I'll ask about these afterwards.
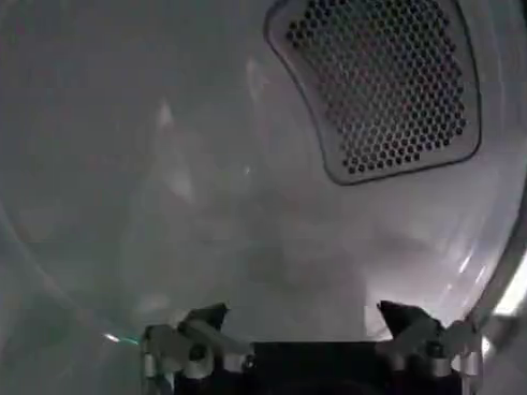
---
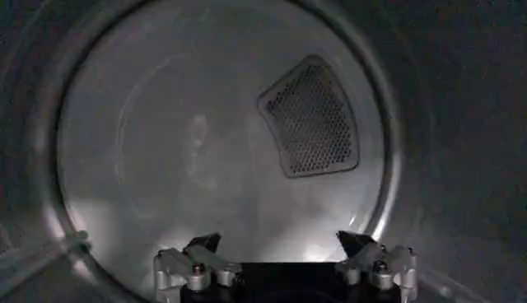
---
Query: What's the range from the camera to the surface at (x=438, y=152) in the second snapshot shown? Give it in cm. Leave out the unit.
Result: 47.4
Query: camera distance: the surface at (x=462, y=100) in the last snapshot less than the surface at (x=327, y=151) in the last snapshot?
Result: yes
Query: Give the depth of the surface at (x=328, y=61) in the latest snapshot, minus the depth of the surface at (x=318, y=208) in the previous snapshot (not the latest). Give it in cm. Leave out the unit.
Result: 16.8
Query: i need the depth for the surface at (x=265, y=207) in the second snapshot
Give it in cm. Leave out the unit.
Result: 56.7
